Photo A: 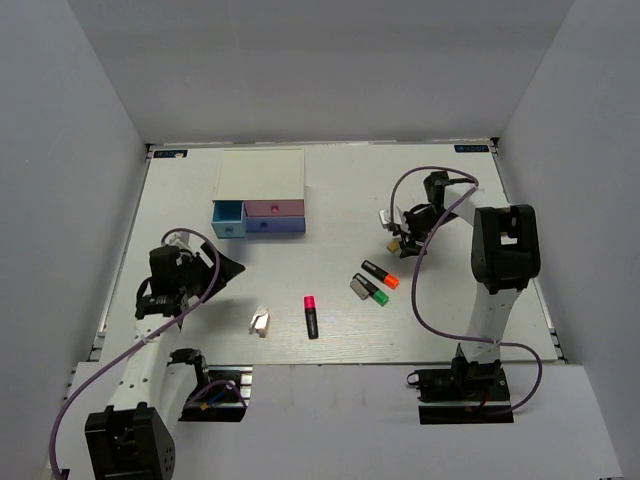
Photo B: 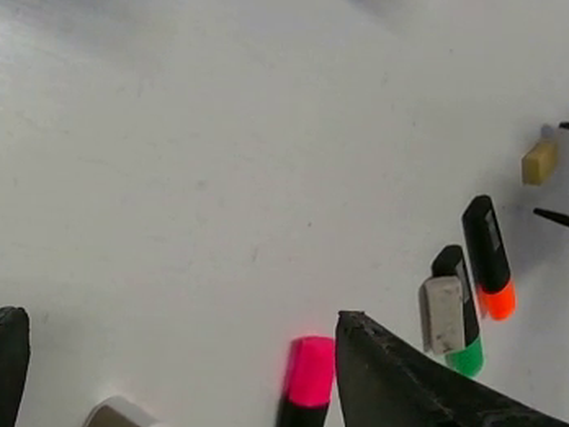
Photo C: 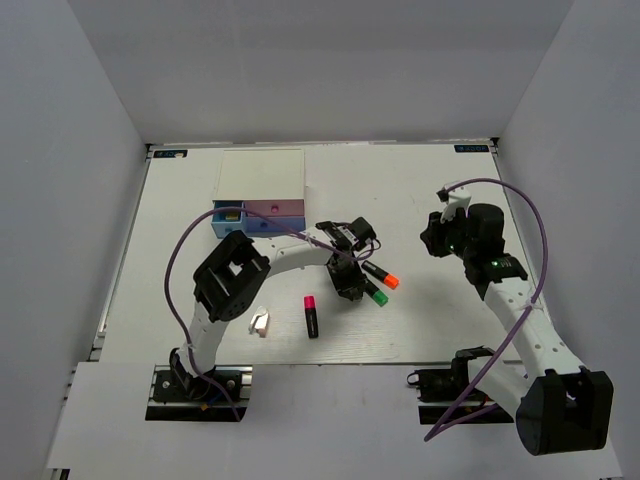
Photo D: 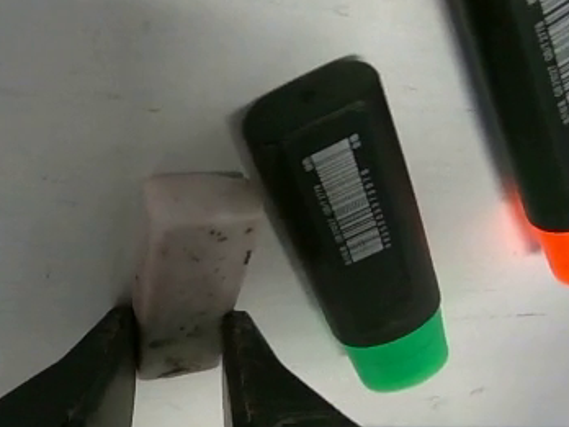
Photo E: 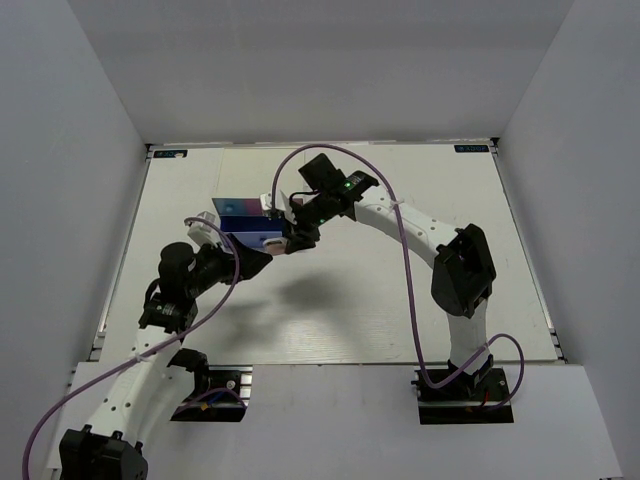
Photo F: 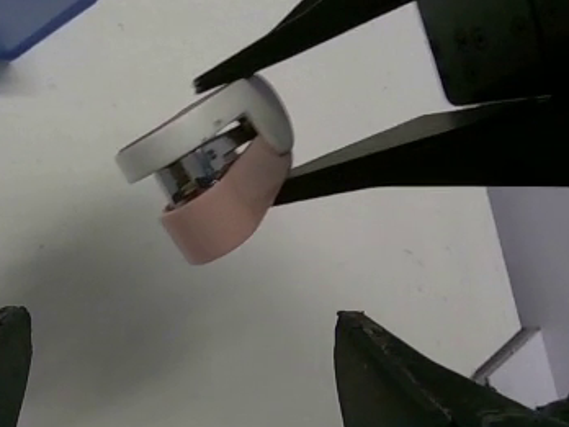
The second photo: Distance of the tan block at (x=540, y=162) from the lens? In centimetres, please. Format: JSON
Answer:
{"value_cm": 50.4}
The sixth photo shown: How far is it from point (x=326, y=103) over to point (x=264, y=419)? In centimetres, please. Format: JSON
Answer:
{"value_cm": 27.2}
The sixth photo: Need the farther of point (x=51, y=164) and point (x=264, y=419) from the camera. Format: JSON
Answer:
{"value": "point (x=264, y=419)"}
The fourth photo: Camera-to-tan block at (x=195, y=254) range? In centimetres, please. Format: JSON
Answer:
{"value_cm": 11.7}
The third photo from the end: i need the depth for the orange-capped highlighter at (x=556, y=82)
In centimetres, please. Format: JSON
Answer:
{"value_cm": 11.4}
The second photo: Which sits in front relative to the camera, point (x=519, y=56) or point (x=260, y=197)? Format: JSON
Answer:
{"value": "point (x=260, y=197)"}
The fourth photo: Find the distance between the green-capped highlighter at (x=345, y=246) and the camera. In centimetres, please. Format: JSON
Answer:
{"value_cm": 12.8}
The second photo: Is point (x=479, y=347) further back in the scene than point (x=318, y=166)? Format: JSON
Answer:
{"value": true}
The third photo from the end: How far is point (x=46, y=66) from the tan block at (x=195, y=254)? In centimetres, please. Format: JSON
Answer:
{"value_cm": 4.3}
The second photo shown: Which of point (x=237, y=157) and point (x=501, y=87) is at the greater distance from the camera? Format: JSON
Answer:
{"value": "point (x=501, y=87)"}
